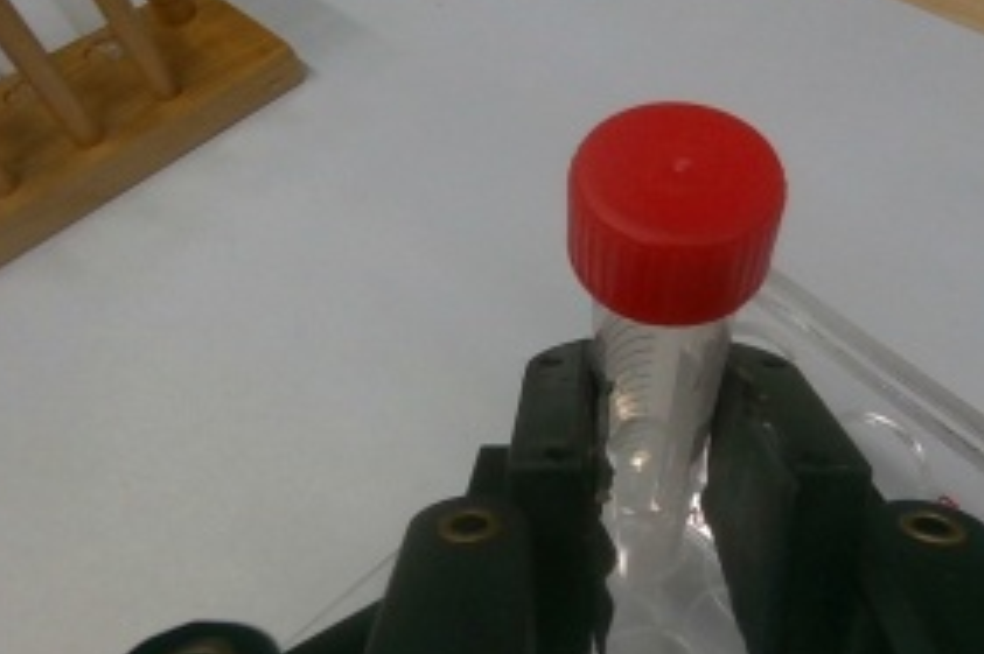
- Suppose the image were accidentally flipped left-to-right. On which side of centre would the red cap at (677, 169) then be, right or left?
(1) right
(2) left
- 2
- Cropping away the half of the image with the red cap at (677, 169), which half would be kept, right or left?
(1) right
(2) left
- 2
